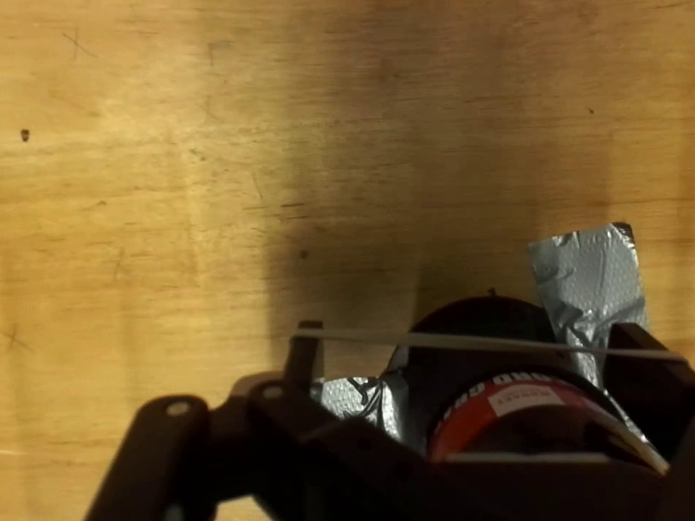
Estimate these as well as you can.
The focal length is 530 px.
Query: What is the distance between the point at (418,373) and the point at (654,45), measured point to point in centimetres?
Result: around 18.3 centimeters
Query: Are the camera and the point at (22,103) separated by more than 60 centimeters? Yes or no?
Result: no
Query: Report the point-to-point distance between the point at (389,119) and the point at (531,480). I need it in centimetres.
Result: around 19.0 centimeters
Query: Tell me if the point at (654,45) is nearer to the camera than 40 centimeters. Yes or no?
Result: yes
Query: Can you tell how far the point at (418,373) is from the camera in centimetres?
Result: around 24.3 centimeters
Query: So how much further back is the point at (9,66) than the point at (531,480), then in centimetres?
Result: around 16.7 centimeters
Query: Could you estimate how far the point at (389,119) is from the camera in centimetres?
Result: around 24.6 centimeters
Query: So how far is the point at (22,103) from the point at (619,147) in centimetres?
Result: around 27.9 centimeters
